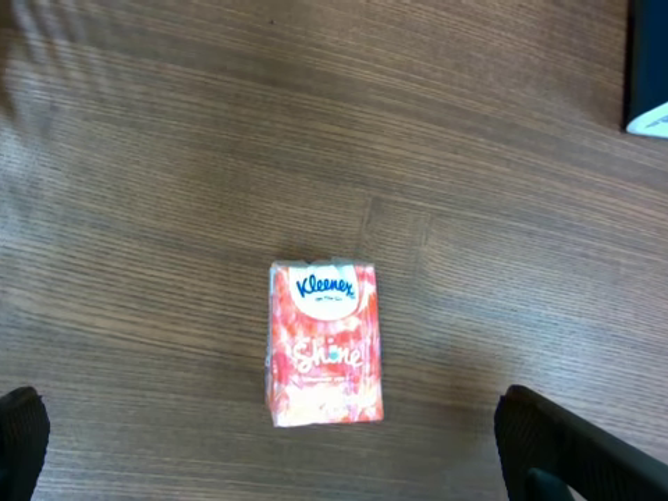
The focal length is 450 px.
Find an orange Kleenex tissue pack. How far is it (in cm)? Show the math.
Pixel: (323, 350)
Edge pixels: (318, 261), (325, 421)
Apparent size = √((325 - 318)² + (421 - 261)²) = 160 px
Physical size ≈ 7.4 cm
Distance from the camera = focal length × physical size / apparent size = 450 × 7.4 / 160 = 20.8 cm
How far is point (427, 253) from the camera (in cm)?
25.3
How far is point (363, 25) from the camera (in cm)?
24.9
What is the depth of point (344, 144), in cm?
24.5
